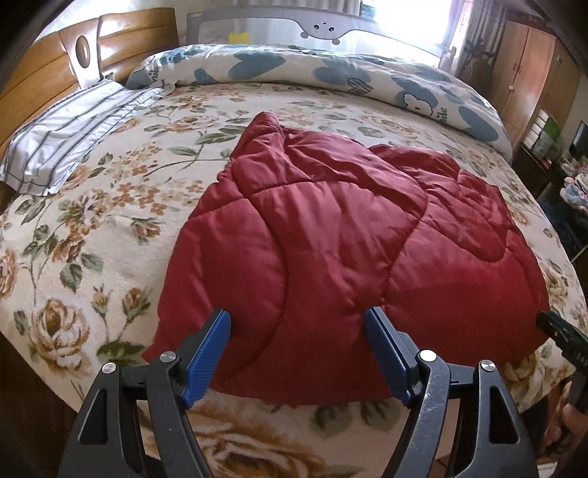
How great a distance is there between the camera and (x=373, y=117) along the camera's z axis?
0.670m

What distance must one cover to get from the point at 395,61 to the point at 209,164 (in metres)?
1.164

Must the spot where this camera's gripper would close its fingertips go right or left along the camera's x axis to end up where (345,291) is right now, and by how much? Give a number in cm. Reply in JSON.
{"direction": "right", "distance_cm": 3.1}

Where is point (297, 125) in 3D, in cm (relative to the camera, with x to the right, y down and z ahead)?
(0.0, -31.5, 53.9)

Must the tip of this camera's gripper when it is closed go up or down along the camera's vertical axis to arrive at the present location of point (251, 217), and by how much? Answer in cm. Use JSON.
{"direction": "up", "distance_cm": 5.7}

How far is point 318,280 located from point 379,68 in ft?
3.620

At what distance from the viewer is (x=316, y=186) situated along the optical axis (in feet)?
0.643

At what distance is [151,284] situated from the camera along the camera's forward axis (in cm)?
23.1

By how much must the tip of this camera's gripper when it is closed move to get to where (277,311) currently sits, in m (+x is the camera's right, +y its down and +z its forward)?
(-0.012, 0.005, 0.007)

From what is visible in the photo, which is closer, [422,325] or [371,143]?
[422,325]

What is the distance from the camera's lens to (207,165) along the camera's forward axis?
0.391m

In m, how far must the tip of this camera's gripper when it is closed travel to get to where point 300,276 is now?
0.023

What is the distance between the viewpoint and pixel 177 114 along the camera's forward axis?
0.555 metres

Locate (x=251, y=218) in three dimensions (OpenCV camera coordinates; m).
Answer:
(-0.034, -0.022, 0.171)

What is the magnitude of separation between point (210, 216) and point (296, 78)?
36.32 inches

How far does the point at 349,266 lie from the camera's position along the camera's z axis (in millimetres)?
152

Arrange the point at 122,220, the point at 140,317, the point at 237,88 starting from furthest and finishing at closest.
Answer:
the point at 237,88
the point at 122,220
the point at 140,317

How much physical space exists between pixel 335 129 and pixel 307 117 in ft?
0.315

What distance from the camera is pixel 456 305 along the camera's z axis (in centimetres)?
13.9

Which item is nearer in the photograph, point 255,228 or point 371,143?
point 255,228

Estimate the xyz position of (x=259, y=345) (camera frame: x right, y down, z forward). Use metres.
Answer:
(-0.023, 0.060, 0.133)

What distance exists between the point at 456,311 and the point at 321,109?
70.2cm

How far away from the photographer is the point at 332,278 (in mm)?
145

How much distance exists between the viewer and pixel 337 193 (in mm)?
192

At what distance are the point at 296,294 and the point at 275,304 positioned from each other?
15mm

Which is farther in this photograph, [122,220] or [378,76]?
[378,76]

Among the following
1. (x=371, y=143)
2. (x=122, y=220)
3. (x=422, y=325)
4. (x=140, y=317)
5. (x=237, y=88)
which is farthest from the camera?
(x=237, y=88)
